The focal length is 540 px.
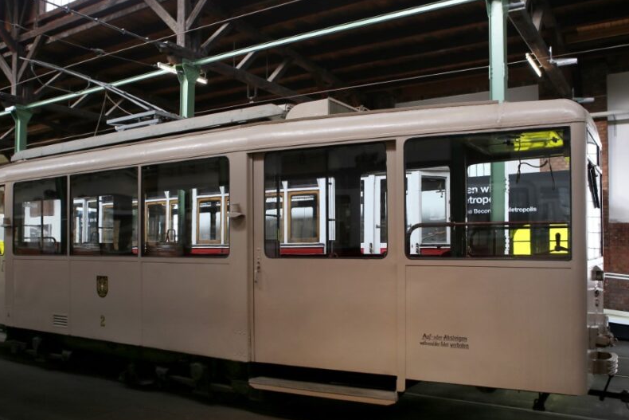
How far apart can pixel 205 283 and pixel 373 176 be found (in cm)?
203

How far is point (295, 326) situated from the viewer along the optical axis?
16.0 feet

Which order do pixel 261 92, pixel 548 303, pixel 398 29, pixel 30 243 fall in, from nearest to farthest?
pixel 548 303, pixel 30 243, pixel 398 29, pixel 261 92

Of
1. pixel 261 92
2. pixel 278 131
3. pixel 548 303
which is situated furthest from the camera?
pixel 261 92

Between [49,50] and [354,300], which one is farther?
[49,50]

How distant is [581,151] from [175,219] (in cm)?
381

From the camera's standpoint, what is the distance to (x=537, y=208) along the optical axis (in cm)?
414

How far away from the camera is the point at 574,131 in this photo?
4112 mm

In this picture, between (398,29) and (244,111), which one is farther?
(398,29)

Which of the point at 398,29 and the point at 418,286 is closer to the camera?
the point at 418,286

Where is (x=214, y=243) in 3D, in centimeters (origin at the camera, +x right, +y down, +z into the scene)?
(-100, 34, 535)

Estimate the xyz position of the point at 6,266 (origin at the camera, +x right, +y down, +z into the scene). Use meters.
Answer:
(-4.36, 0.80, 7.46)

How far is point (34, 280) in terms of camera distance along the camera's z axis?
7.07 metres

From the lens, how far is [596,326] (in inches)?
174

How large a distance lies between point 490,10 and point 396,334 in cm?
578

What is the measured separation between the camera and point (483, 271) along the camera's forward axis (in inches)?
165

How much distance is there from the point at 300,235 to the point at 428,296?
4.21 feet

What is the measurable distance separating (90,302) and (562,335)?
5115 millimetres

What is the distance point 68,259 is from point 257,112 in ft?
10.5

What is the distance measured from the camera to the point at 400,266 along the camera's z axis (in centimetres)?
446

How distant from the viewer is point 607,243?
43.1 ft

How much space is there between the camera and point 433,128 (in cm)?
446

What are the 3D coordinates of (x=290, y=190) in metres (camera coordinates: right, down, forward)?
(-0.23, -0.18, 5.05)
